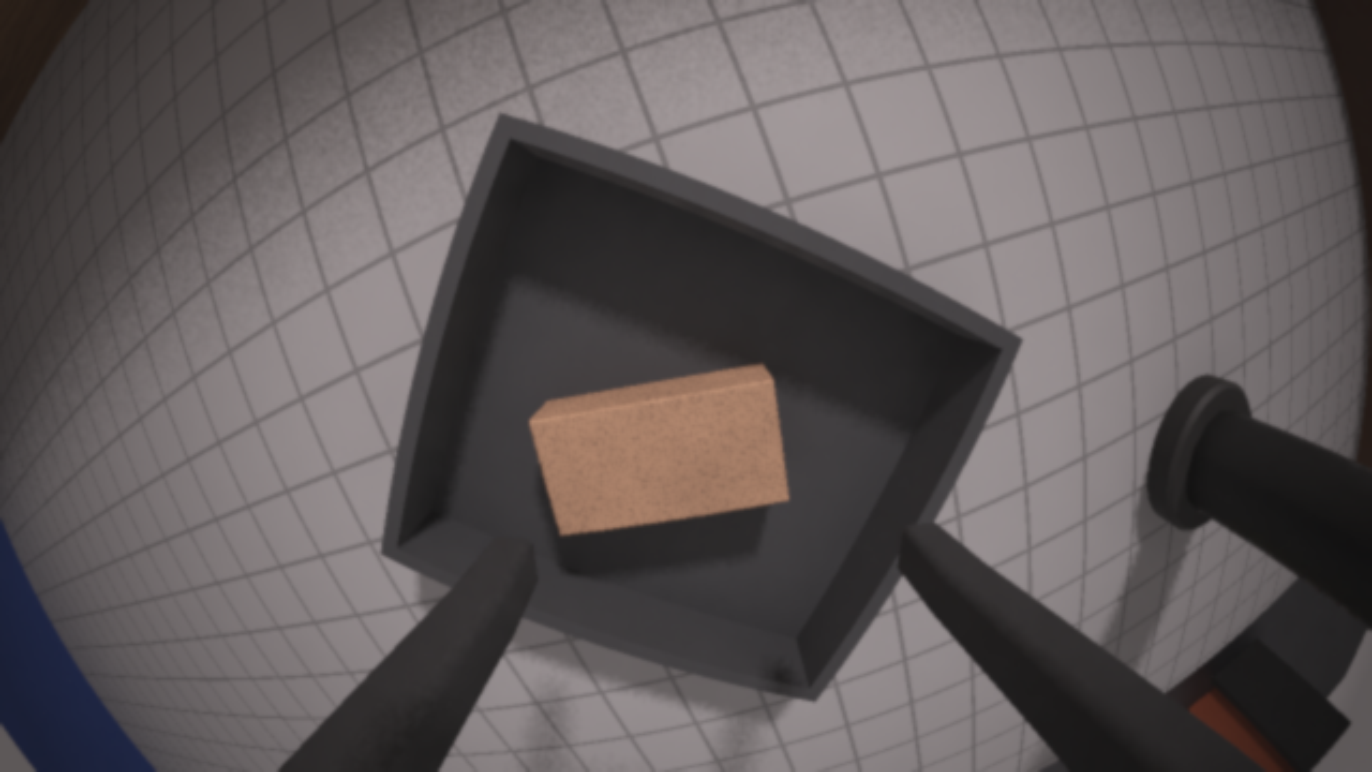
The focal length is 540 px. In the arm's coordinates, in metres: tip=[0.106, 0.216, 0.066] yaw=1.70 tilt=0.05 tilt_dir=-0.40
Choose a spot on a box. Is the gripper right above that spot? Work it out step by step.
Box: at (661, 451)
Where the gripper would land: (709, 453)
Offset right in the image ≈ -0.016 m
Offset up in the image ≈ 0.001 m
Image right, in the arm's axes = (cos(yaw), sin(yaw)) = (cos(1.70), sin(1.70)) = (-0.129, 0.992)
Image up, in the arm's axes = (-sin(yaw), cos(yaw)) = (-0.992, -0.129)
Move = offset right × image right + offset up × image up = -0.016 × (-0.129, 0.992) + 0.001 × (-0.992, -0.129) = (0.001, -0.016) m
Goal = tip + move = (0.106, 0.216) + (0.001, -0.016) = (0.107, 0.200) m
Length of the move = √(0.001² + (-0.016)²) = 0.016 m
Lined up (within 0.02 m)? 0.016 < 0.02, so yes
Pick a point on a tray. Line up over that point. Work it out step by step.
Tray: at (663, 309)
Where the gripper would land: (709, 453)
Offset right in the image ≈ -0.015 m
Offset up in the image ≈ 0.045 m
Image right, in the arm's axes = (cos(yaw), sin(yaw)) = (cos(1.70), sin(1.70)) = (-0.129, 0.992)
Image up, in the arm's axes = (-sin(yaw), cos(yaw)) = (-0.992, -0.129)
Move = offset right × image right + offset up × image up = -0.015 × (-0.129, 0.992) + 0.045 × (-0.992, -0.129) = (-0.043, -0.021) m
Goal = tip + move = (0.106, 0.216) + (-0.043, -0.021) = (0.063, 0.195) m
Length of the move = √((-0.043)² + (-0.021)²) = 0.048 m
Lined up already (within 0.02 m)? 0.048 ≥ 0.02, so no
